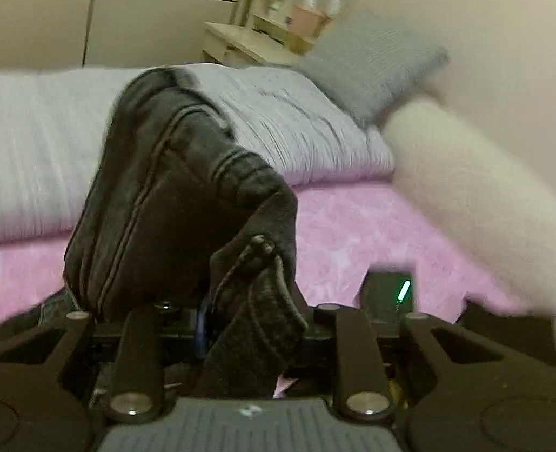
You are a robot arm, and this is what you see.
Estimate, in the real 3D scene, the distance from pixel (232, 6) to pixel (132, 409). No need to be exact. 2123 millimetres.
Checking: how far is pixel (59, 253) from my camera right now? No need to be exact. 642 millimetres.
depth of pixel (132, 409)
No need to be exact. 61 millimetres.
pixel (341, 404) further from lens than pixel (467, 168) Nope.
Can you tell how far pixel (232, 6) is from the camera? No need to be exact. 1838 millimetres.
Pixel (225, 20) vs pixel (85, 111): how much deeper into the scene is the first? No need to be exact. 1100 millimetres.
